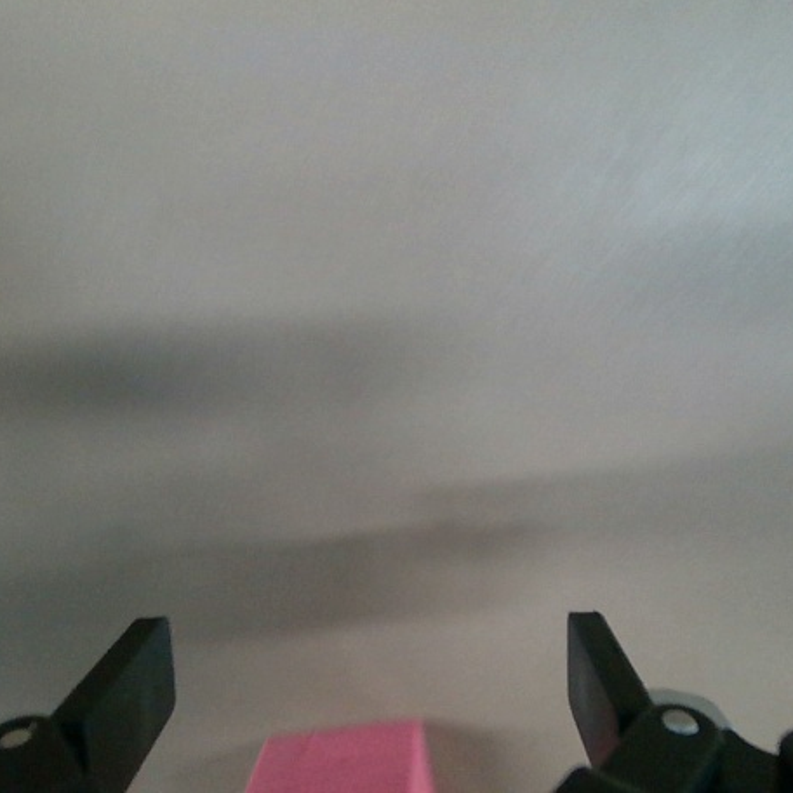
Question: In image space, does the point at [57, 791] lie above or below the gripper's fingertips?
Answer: below

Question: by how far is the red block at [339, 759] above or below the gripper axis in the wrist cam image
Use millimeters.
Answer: 90 down

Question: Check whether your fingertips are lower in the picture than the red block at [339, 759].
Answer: no

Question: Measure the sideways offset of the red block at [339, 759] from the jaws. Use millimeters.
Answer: 17 to the left

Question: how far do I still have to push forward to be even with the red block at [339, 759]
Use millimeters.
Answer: 73

